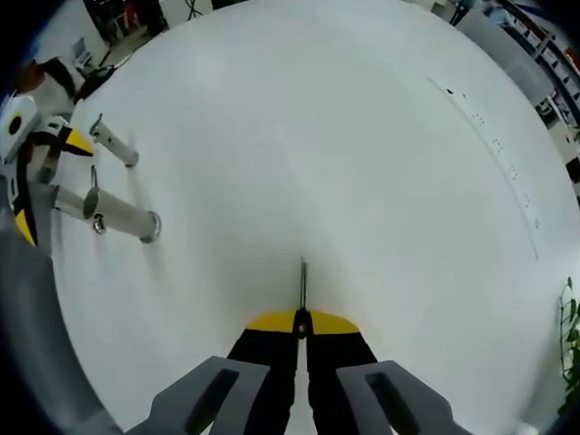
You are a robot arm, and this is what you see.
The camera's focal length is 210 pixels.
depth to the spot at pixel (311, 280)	12.8 centimeters
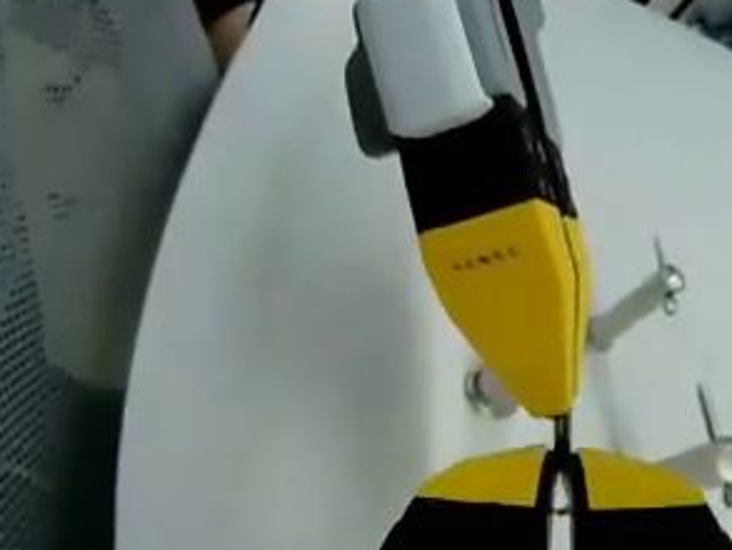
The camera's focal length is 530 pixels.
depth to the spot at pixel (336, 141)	27.3 centimeters
